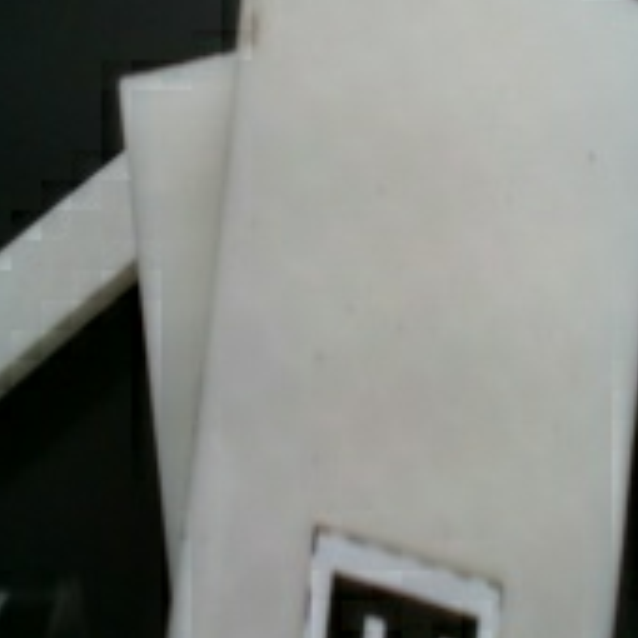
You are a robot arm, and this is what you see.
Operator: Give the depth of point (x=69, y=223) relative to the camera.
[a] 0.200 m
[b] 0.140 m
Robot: a
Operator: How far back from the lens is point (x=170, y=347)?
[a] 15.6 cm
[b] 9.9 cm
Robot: b
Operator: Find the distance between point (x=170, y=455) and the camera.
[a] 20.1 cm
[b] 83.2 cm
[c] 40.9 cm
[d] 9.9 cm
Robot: d
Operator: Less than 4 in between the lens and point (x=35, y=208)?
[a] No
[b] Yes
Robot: a
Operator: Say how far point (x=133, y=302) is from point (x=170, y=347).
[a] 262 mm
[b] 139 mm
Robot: b
